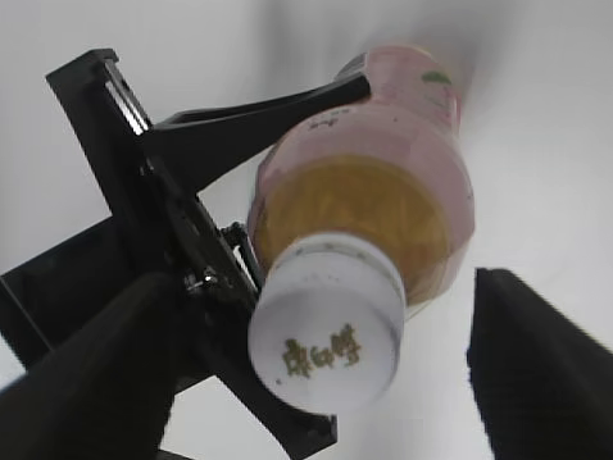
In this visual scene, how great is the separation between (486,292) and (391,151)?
2.24 inches

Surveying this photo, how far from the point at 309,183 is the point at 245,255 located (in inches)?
3.54

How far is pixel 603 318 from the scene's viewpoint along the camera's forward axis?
309 mm

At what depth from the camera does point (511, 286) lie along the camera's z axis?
109 millimetres

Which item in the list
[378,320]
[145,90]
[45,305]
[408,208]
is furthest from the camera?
[145,90]

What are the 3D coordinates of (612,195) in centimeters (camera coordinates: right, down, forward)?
(14.4, -1.6, 29.2)

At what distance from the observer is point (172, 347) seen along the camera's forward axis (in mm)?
119

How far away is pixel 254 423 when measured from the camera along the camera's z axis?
15.51 inches

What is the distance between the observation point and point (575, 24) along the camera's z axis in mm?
278

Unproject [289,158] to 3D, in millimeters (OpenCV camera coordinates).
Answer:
(-5, -19, 166)

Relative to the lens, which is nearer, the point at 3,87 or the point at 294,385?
the point at 294,385

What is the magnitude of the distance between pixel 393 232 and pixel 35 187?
329mm

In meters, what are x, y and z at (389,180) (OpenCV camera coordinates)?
(0.020, -0.012, 0.150)

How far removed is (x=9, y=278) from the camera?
205mm

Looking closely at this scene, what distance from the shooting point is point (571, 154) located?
29.3 centimetres

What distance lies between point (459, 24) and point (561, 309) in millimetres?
150

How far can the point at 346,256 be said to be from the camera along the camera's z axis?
125 mm

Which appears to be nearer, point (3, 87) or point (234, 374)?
point (234, 374)

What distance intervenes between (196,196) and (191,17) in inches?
6.50

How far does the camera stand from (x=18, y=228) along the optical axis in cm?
42.3

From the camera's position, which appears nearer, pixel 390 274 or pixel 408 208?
pixel 390 274

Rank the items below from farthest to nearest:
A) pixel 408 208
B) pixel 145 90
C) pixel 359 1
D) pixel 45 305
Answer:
pixel 145 90 > pixel 359 1 > pixel 45 305 > pixel 408 208

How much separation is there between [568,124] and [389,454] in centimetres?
20.8
